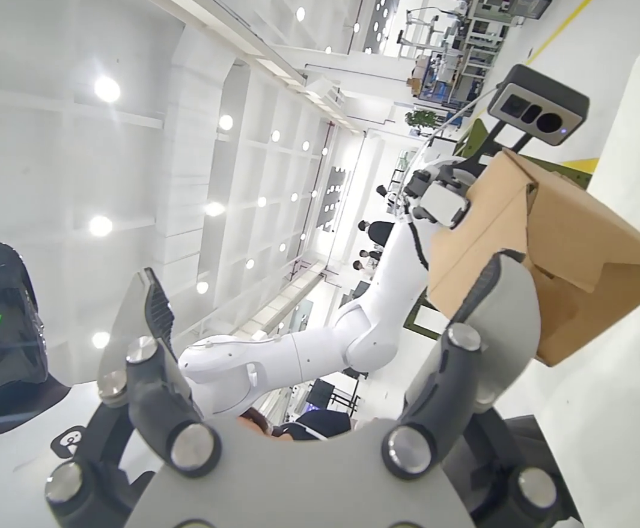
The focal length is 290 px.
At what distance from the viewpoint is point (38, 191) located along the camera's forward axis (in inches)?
117.35

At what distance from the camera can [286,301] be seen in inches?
272.51

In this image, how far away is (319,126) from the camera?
6691 mm

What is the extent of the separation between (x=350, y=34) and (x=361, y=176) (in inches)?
116.89

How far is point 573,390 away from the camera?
369 mm

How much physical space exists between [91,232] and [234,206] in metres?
2.339

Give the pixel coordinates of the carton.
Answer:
(589, 244)

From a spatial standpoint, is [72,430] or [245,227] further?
[245,227]

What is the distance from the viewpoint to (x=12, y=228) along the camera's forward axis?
9.442 feet

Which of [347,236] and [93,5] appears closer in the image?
[93,5]

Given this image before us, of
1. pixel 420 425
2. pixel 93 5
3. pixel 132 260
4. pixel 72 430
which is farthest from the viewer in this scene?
pixel 132 260

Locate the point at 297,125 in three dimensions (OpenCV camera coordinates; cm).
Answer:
(-52.5, -308.0, 613.6)

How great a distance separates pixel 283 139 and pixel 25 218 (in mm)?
4485

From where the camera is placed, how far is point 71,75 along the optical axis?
9.168ft

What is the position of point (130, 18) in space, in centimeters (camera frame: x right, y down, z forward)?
(-233.6, -300.1, 307.8)

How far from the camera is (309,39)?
5130mm

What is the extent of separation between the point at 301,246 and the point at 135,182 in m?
4.176

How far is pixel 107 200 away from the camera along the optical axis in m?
3.704
